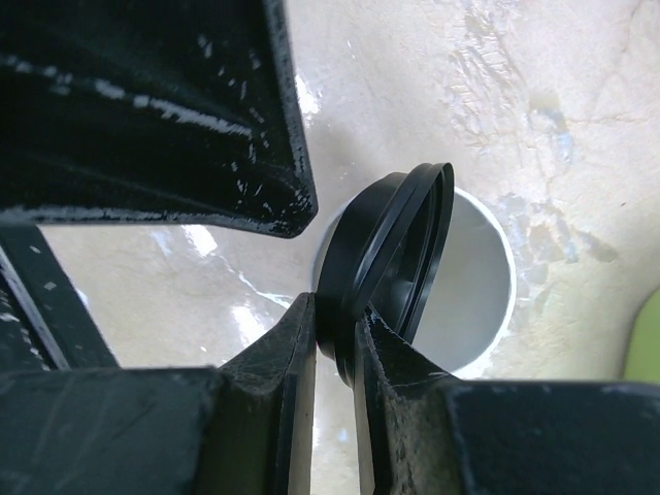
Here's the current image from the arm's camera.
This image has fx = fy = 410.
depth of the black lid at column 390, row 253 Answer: Looks like 12.1 centimeters.
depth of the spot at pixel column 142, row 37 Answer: Looks like 6.2 centimeters.
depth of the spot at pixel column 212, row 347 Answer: Looks like 27.9 centimeters.
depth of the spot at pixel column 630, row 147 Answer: Looks like 28.4 centimeters.
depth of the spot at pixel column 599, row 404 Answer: Looks like 3.2 centimeters.
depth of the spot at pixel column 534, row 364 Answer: Looks like 28.1 centimeters.
